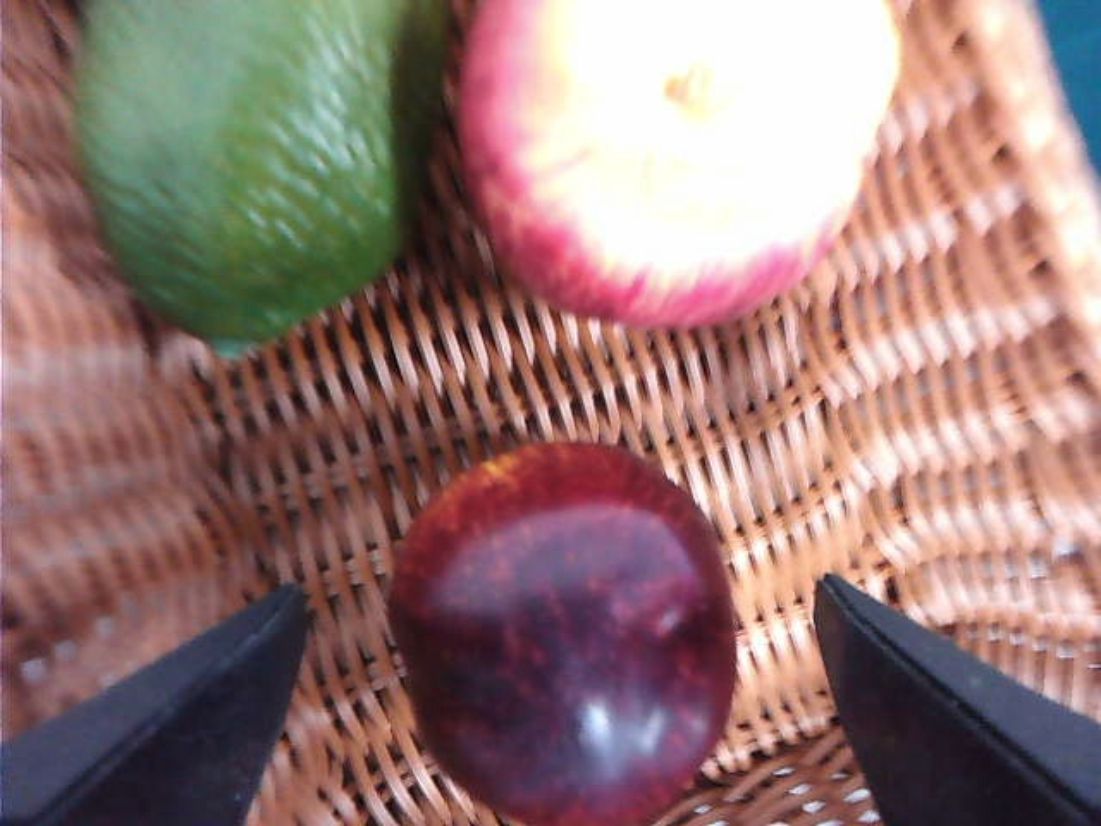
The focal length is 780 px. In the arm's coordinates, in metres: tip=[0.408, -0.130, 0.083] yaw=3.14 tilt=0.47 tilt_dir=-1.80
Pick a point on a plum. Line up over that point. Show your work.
Plum: at (566, 639)
Going straight down, the gripper lands at: (569, 601)
Offset right in the image ≈ -0.001 m
Offset up in the image ≈ -0.003 m
Image right, in the arm's axes = (cos(yaw), sin(yaw)) = (cos(3.14), sin(3.14)) = (-1.000, 0.002)
Image up, in the arm's axes = (-sin(yaw), cos(yaw)) = (-0.002, -1.000)
Move = offset right × image right + offset up × image up = -0.001 × (-1.000, 0.002) + (-0.003) × (-0.002, -1.000) = (0.001, 0.003) m
Goal = tip + move = (0.408, -0.130) + (0.001, 0.003) = (0.409, -0.127) m
Distance to move = √(0.001² + 0.003²) = 0.003 m
Lined up already (within 0.02 m)? 0.003 < 0.02, so yes
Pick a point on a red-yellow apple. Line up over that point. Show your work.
Red-yellow apple: at (680, 140)
Going straight down, the gripper lands at: (569, 601)
Offset right in the image ≈ 0.015 m
Offset up in the image ≈ 0.067 m
Image right, in the arm's axes = (cos(yaw), sin(yaw)) = (cos(3.14), sin(3.14)) = (-1.000, 0.002)
Image up, in the arm's axes = (-sin(yaw), cos(yaw)) = (-0.002, -1.000)
Move = offset right × image right + offset up × image up = 0.015 × (-1.000, 0.002) + 0.067 × (-0.002, -1.000) = (-0.015, -0.067) m
Goal = tip + move = (0.408, -0.130) + (-0.015, -0.067) = (0.393, -0.197) m
Distance to move = √((-0.015)² + (-0.067)²) = 0.069 m
Lined up already (within 0.02 m)? 0.069 ≥ 0.02, so no
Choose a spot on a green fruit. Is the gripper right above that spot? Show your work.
Green fruit: at (243, 145)
Going straight down, the gripper lands at: (569, 601)
Offset right in the image ≈ -0.048 m
Offset up in the image ≈ 0.069 m
Image right, in the arm's axes = (cos(yaw), sin(yaw)) = (cos(3.14), sin(3.14)) = (-1.000, 0.002)
Image up, in the arm's axes = (-sin(yaw), cos(yaw)) = (-0.002, -1.000)
Move = offset right × image right + offset up × image up = -0.048 × (-1.000, 0.002) + 0.069 × (-0.002, -1.000) = (0.048, -0.069) m
Goal = tip + move = (0.408, -0.130) + (0.048, -0.069) = (0.456, -0.199) m
Distance to move = √(0.048² + (-0.069)²) = 0.084 m
Lined up (within 0.02 m)? 0.084 ≥ 0.02, so no
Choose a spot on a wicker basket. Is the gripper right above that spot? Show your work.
Wicker basket: at (861, 396)
Going straight down, the gripper lands at: (569, 601)
Offset right in the image ≈ 0.071 m
Offset up in the image ≈ 0.038 m
Image right, in the arm's axes = (cos(yaw), sin(yaw)) = (cos(3.14), sin(3.14)) = (-1.000, 0.002)
Image up, in the arm's axes = (-sin(yaw), cos(yaw)) = (-0.002, -1.000)
Move = offset right × image right + offset up × image up = 0.071 × (-1.000, 0.002) + 0.038 × (-0.002, -1.000) = (-0.071, -0.038) m
Goal = tip + move = (0.408, -0.130) + (-0.071, -0.038) = (0.337, -0.168) m
Distance to move = √((-0.071)² + (-0.038)²) = 0.081 m
Lined up (within 0.02 m)? 0.081 ≥ 0.02, so no
